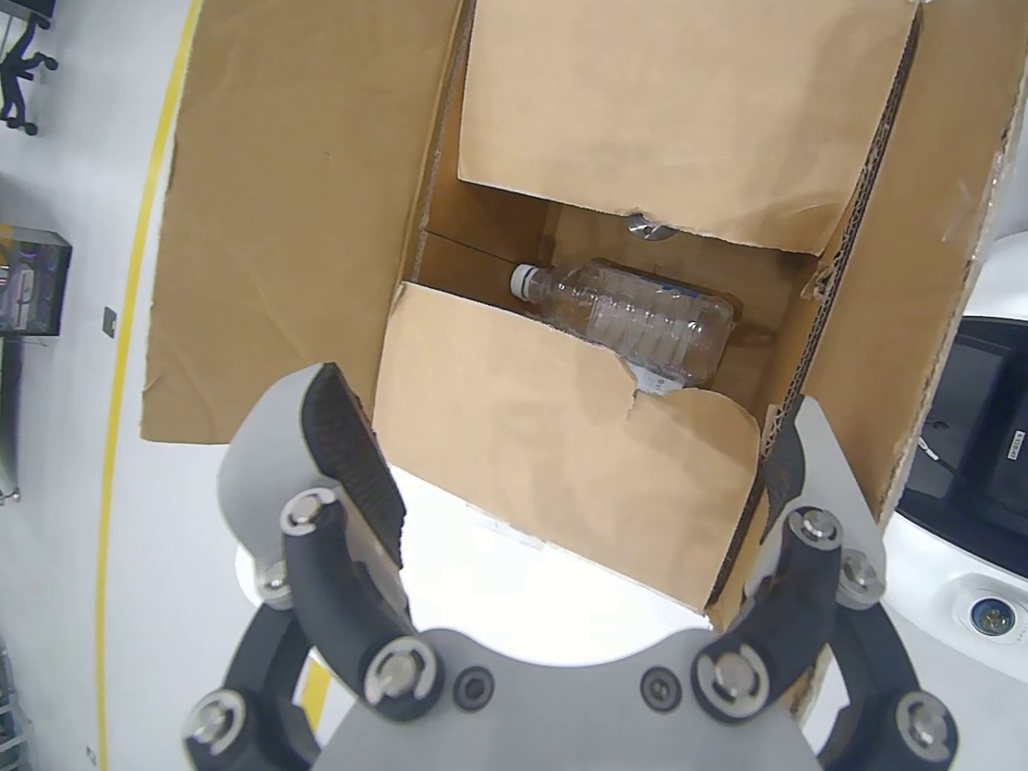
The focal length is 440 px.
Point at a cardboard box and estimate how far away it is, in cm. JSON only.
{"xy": [398, 125], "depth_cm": 26.8}
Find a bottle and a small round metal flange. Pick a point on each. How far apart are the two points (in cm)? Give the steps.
Bottle: pixel (669, 331), depth ≈ 35.0 cm
Small round metal flange: pixel (213, 724), depth ≈ 6.2 cm
Offset across the image ≈ 15.8 cm
Depth offset = 35.0 − 6.2 = 28.8 cm
Distance = √(offset across the image² + depth offset²) = √(15.8² + 28.8²) = 32.8 cm
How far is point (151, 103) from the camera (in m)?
1.679
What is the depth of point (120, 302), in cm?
174.0
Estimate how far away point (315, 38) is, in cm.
22.7
